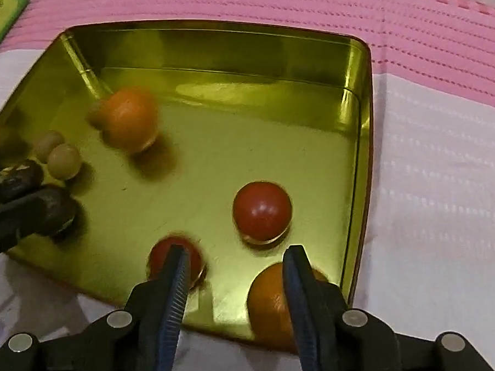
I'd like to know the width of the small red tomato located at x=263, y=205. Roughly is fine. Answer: Approximately 1 inch.
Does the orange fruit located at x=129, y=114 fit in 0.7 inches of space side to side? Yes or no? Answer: No.
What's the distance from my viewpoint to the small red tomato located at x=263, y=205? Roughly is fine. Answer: Approximately 6 inches.
